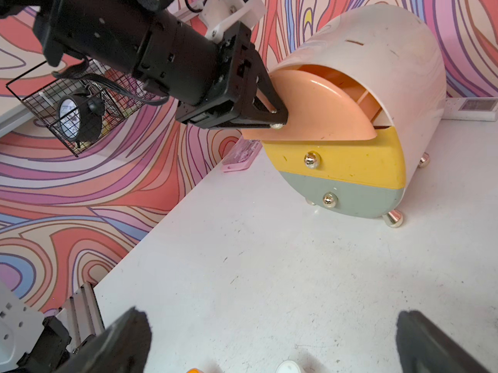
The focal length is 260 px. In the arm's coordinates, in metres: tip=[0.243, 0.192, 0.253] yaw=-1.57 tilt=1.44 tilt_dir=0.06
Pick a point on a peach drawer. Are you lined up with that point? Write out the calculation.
Peach drawer: at (320, 108)
Where the gripper would land if lowered straight down: below the picture
Error right in the picture ≈ 0.037 m
Error up in the picture ≈ 0.222 m
Picture right, in the arm's axes = (cos(yaw), sin(yaw)) = (cos(-1.57), sin(-1.57)) = (0.001, -1.000)
Picture up, in the arm's axes = (-sin(yaw), cos(yaw)) = (1.000, 0.001)
Move = error right × picture right + error up × picture up = 0.037 × (0.001, -1.000) + 0.222 × (1.000, 0.001) = (0.222, -0.037) m
Target = tip + move = (0.243, 0.192) + (0.222, -0.037) = (0.465, 0.155) m
Length of the move = √(0.222² + (-0.037)²) = 0.225 m
Lined up (within 0.02 m)? 0.225 ≥ 0.02, so no
